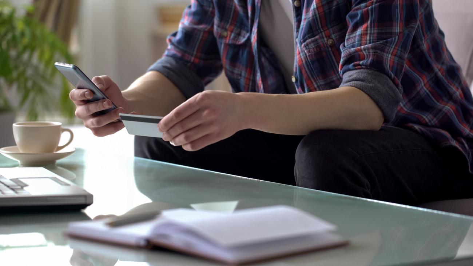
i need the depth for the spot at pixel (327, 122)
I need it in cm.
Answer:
Approx. 137.7 centimetres.
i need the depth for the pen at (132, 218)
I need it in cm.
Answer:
Approx. 97.6 centimetres.
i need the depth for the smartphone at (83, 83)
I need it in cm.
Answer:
Approx. 138.3 centimetres.
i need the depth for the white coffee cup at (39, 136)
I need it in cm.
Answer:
Approx. 149.1 centimetres.
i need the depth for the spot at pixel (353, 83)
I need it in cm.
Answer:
Approx. 141.0 centimetres.
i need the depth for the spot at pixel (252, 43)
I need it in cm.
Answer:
Approx. 171.4 centimetres.
